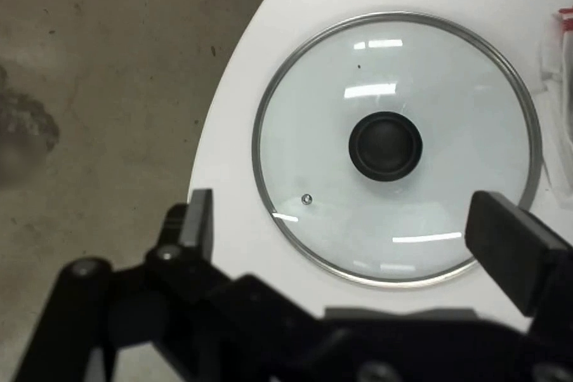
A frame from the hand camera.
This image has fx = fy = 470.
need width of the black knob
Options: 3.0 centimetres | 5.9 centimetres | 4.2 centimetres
5.9 centimetres
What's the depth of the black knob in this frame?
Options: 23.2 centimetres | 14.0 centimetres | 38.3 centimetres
38.3 centimetres
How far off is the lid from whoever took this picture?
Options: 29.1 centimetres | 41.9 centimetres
41.9 centimetres
